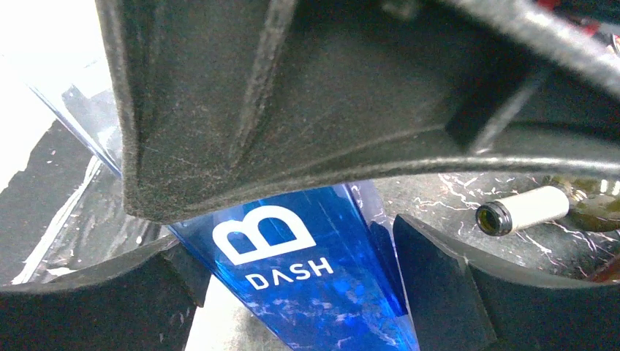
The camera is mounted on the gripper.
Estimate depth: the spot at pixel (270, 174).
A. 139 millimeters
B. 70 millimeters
B. 70 millimeters
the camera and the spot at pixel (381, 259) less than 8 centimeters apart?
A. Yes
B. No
B. No
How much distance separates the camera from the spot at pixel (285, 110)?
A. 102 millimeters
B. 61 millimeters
B. 61 millimeters
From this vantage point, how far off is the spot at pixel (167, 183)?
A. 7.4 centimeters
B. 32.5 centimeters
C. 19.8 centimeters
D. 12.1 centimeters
A. 7.4 centimeters
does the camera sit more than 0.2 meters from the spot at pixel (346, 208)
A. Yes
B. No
B. No
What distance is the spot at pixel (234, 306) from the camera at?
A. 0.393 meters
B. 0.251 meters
B. 0.251 meters
